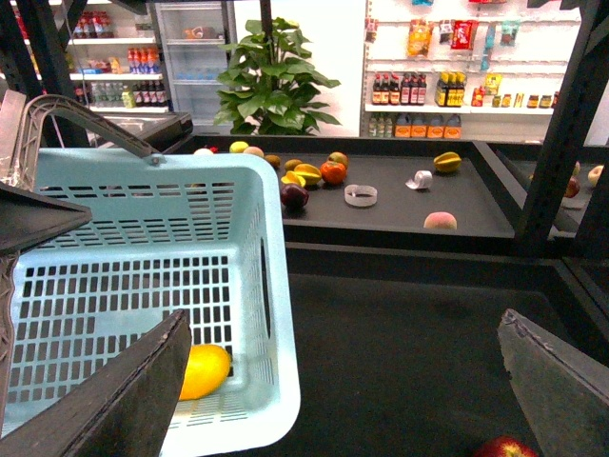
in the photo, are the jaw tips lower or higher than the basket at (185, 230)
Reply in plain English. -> The jaw tips are lower in the photo.
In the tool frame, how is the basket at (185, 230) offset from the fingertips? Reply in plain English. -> You'd move 172 millimeters left, 185 millimeters down and 370 millimeters forward.
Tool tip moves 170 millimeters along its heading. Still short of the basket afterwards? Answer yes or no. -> Yes.
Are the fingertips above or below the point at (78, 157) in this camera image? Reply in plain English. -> The fingertips appear below the point at (78, 157) in the camera image.
